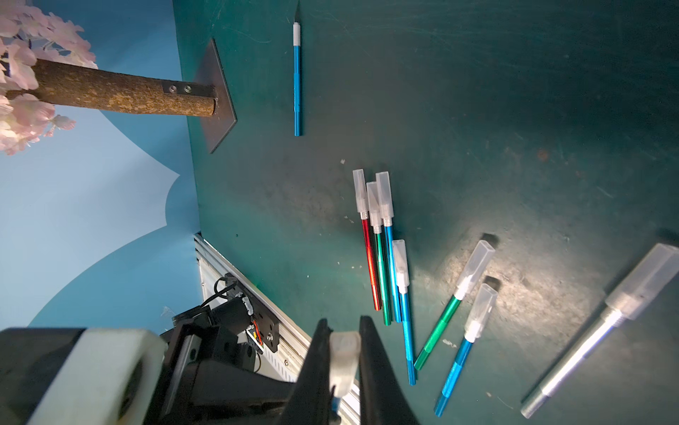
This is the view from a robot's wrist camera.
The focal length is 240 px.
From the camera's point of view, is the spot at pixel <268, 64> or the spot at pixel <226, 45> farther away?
The spot at pixel <226, 45>, it's more distant.
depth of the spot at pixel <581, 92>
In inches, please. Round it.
Looks like 5 inches.
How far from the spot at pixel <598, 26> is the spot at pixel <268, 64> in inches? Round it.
Approximately 12 inches.
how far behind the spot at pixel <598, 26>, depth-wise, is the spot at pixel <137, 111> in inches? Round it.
Close to 9 inches.
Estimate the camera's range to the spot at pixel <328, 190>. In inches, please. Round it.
I'd say 11 inches.
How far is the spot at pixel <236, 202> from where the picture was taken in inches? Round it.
17 inches or so.
